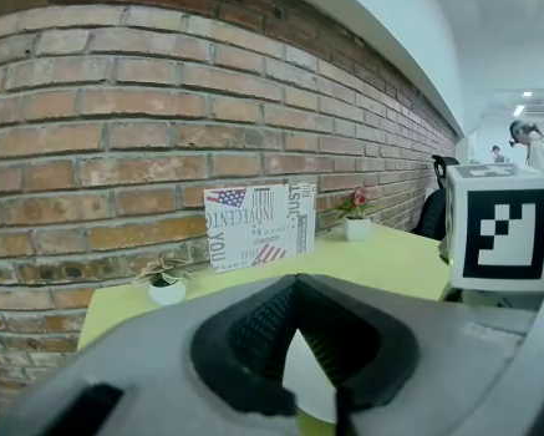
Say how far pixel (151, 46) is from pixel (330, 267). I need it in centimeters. 57.4 centimeters
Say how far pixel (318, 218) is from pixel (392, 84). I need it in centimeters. 75.9 centimeters
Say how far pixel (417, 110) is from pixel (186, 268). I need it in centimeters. 138.8 centimeters
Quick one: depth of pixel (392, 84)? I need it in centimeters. 63.5 centimeters
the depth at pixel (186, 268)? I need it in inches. 15.2 inches
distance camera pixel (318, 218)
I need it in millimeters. 556 millimeters
